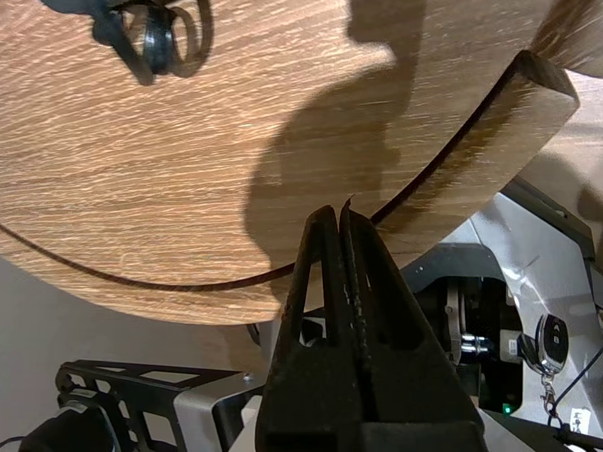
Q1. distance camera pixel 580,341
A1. 0.519 meters

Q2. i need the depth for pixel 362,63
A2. 0.120 meters

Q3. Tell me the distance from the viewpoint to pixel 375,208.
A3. 0.137 meters

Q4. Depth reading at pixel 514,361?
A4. 0.633 meters

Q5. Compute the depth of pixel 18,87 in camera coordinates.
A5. 0.174 meters

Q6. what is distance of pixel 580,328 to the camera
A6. 0.514 meters

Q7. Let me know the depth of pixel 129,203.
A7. 0.188 meters

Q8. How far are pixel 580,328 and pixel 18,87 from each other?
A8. 0.613 meters

